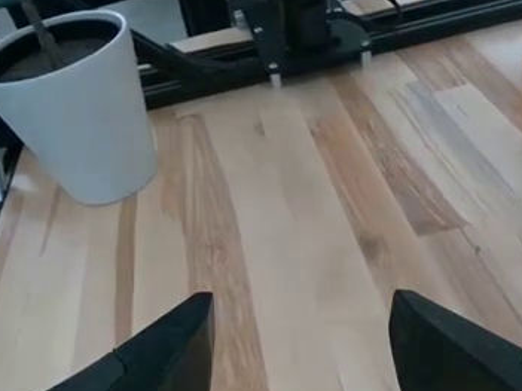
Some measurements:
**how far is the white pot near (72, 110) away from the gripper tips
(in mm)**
338 mm.

